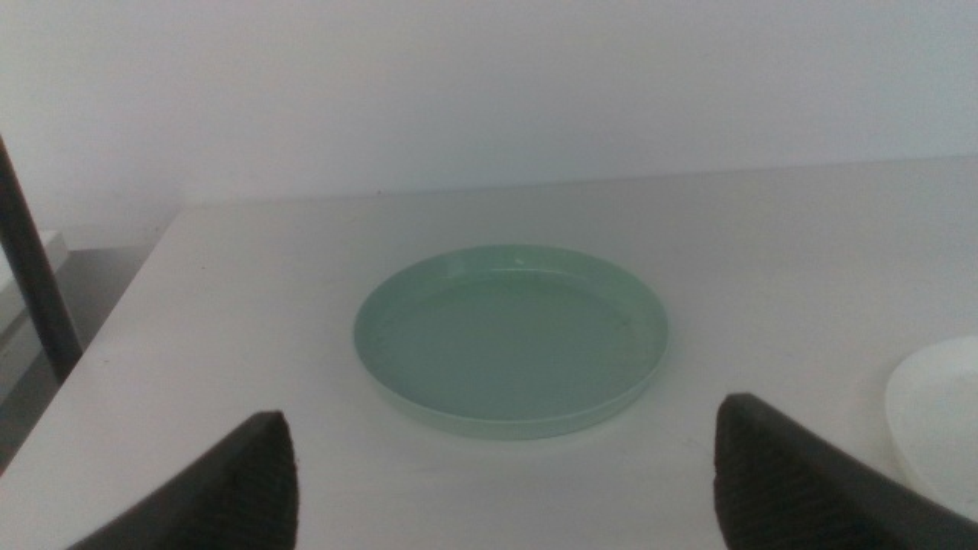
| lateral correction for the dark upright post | left |
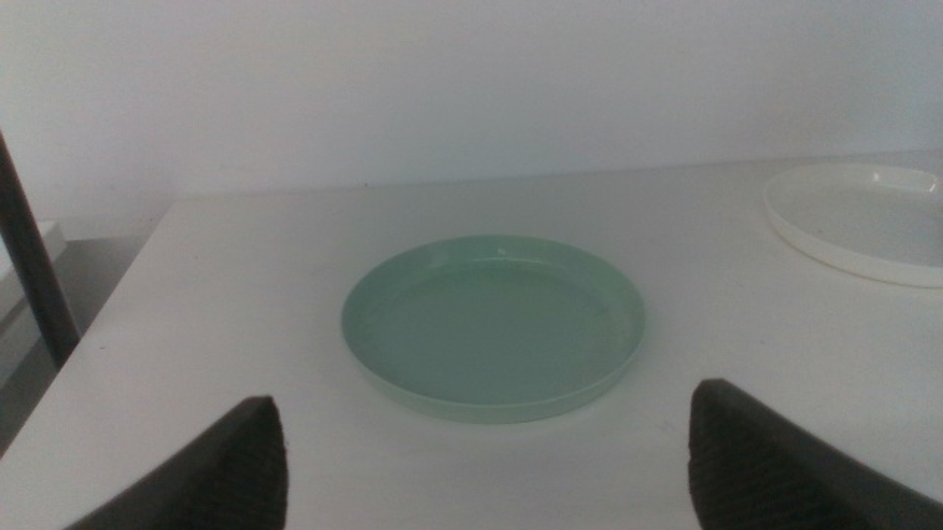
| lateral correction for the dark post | left |
